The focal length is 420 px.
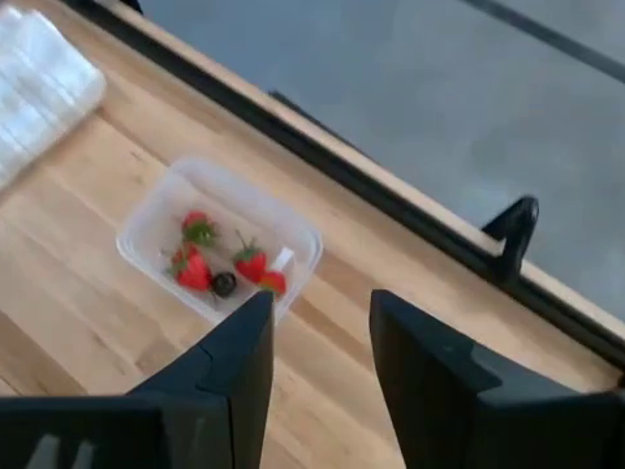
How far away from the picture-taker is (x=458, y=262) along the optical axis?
1.458 feet

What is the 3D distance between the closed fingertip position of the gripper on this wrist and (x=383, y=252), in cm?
34.5

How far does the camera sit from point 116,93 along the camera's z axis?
1.684 ft

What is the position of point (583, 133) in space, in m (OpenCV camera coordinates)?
(0.944, -0.352, 1.530)

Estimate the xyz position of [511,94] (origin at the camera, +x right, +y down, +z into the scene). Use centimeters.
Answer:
(72.2, -51.1, 158.7)

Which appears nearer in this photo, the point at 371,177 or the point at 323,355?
the point at 323,355

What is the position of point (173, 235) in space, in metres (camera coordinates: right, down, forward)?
(-0.151, 0.001, 0.449)

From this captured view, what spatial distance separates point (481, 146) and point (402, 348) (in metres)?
1.570

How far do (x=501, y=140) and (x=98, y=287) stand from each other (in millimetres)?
1457

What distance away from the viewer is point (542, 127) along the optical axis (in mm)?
1538

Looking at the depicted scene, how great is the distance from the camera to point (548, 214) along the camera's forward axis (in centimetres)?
142.1

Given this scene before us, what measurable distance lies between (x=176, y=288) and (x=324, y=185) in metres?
0.194

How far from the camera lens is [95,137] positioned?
19.30 inches

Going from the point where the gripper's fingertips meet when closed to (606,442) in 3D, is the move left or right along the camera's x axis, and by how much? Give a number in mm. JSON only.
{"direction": "right", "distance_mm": 23}

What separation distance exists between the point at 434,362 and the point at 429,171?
57.95 inches

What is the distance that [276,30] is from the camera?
5.561 feet

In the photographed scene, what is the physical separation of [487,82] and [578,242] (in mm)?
657

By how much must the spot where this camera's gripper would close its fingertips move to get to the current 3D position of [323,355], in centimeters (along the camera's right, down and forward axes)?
(0.7, 9.7, 29.9)

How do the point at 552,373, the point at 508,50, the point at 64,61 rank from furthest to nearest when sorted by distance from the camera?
the point at 508,50
the point at 64,61
the point at 552,373

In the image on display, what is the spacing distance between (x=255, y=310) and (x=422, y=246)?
38.2 cm

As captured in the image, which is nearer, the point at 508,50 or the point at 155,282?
the point at 155,282

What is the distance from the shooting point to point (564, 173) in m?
1.474

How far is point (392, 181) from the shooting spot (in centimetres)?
46.8

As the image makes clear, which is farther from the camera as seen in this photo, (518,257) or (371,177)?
(371,177)

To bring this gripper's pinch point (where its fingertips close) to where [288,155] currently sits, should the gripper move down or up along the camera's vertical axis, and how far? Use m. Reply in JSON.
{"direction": "up", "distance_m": 0.109}

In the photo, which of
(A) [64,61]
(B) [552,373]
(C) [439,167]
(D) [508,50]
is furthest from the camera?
(D) [508,50]

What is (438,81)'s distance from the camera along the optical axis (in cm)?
160.7
